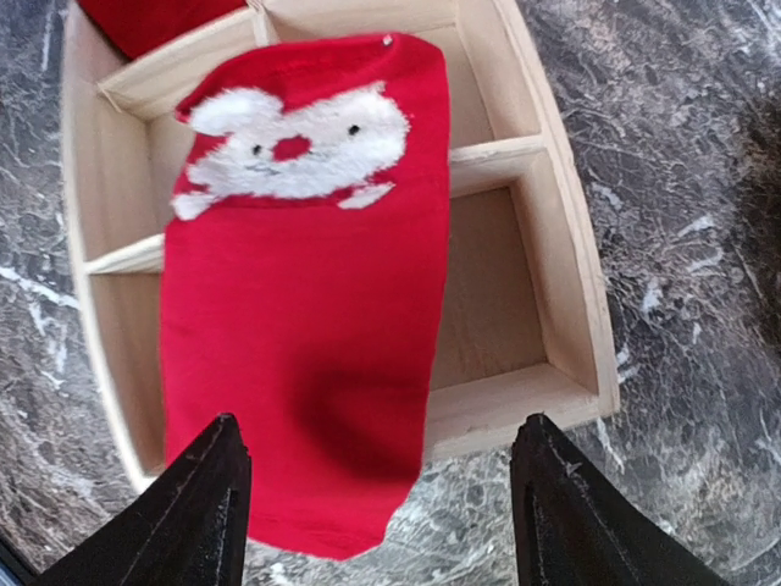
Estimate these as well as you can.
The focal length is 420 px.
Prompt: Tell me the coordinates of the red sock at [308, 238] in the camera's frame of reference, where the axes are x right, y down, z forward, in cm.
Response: (-1.7, -1.3, 9.7)

